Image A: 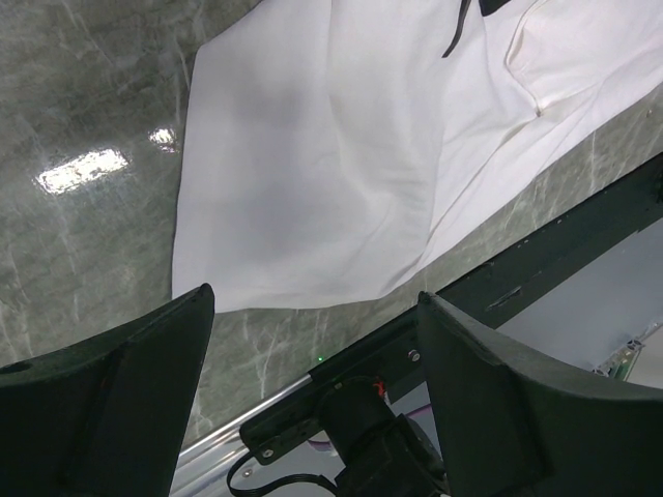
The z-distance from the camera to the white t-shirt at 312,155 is 10.5 inches.
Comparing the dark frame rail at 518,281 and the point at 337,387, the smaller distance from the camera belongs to the point at 337,387.
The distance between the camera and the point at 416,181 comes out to 12.7 inches.
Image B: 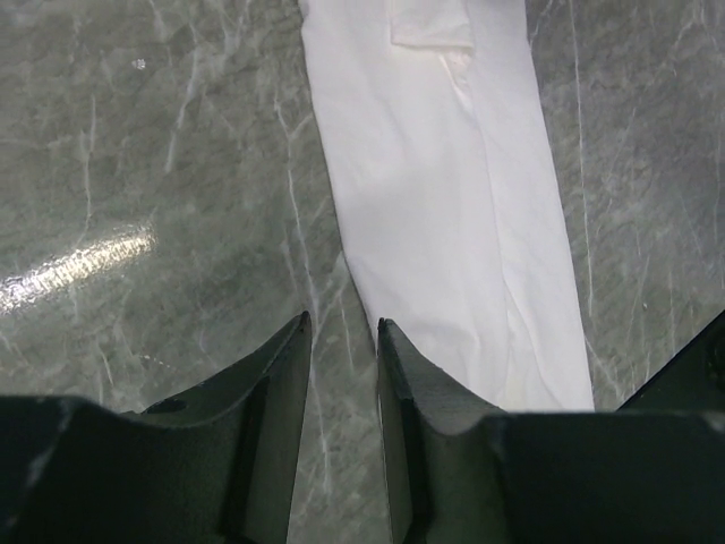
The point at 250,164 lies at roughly 11.7 inches from the camera.
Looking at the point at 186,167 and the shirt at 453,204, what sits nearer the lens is the point at 186,167.
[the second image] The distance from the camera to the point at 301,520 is 12.2 inches.
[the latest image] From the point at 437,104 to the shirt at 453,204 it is 3.2 inches.
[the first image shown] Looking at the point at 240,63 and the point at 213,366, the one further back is the point at 213,366.
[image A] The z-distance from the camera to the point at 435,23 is 10.3 inches.
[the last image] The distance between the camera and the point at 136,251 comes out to 10.5 inches.
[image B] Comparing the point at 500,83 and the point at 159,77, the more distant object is the point at 500,83.
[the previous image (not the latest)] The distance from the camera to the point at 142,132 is 8.3 inches.
